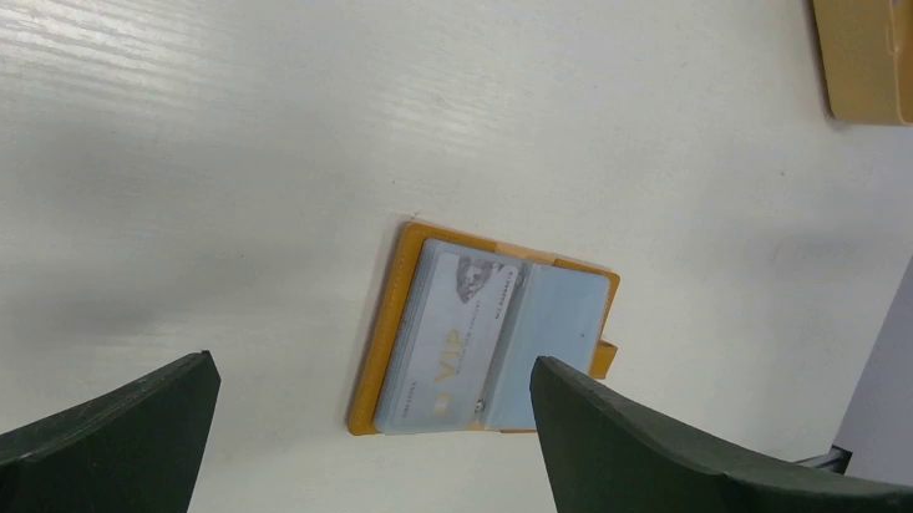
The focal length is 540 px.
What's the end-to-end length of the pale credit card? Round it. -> 9 cm
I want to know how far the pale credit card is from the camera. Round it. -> 26 cm
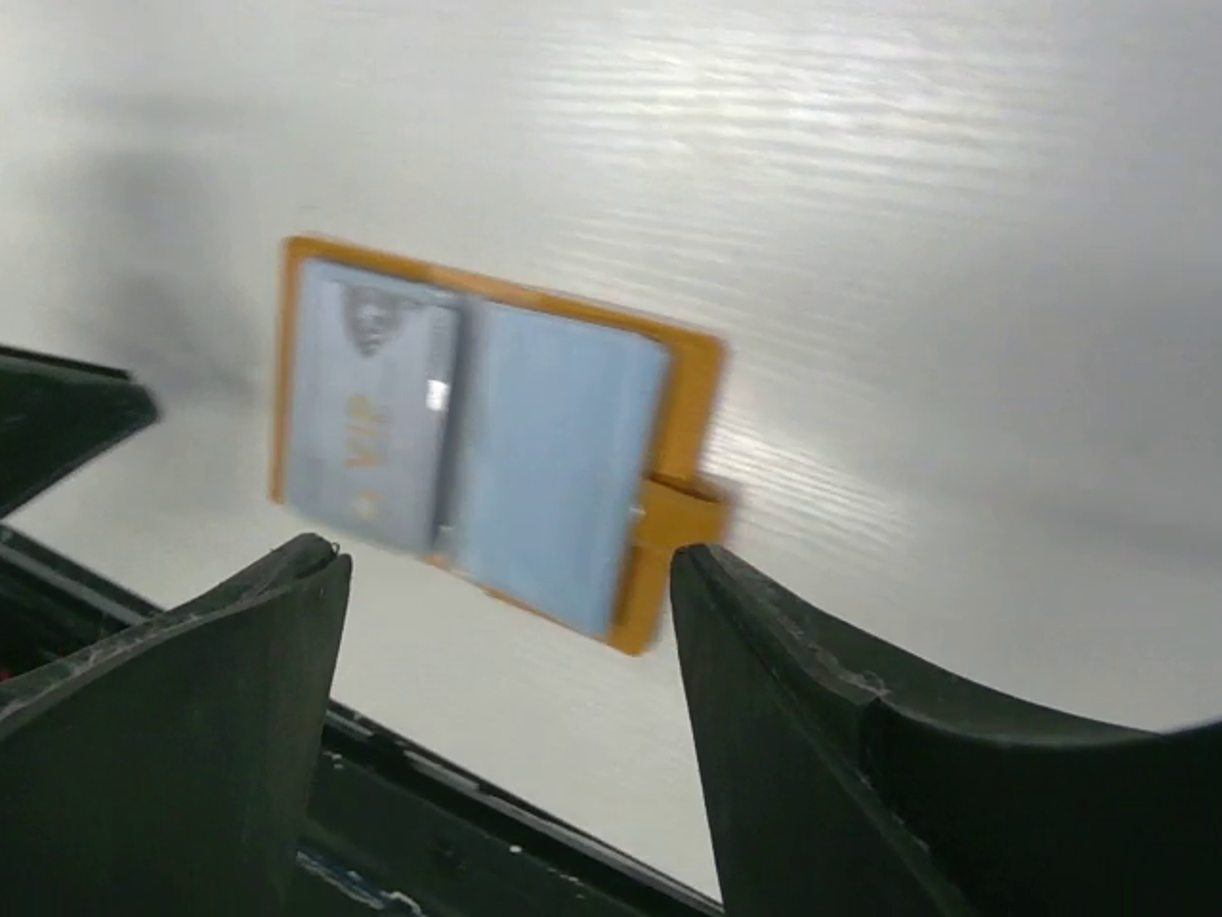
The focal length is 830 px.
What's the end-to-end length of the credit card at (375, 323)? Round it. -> 9 cm
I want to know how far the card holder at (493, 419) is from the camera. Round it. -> 26 cm
